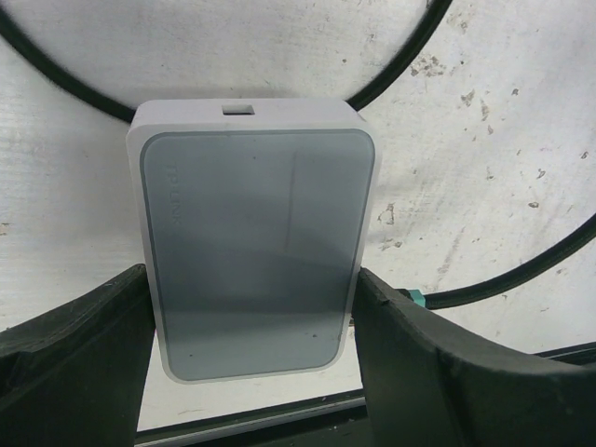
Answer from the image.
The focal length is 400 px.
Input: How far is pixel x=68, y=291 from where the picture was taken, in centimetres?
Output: 17
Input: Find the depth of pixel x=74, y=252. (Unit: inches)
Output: 6
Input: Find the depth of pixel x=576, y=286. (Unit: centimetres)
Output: 37
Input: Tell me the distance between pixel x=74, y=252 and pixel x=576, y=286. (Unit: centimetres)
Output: 40
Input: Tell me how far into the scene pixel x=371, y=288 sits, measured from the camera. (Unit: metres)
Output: 0.12
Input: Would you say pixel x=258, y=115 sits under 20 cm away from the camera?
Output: yep
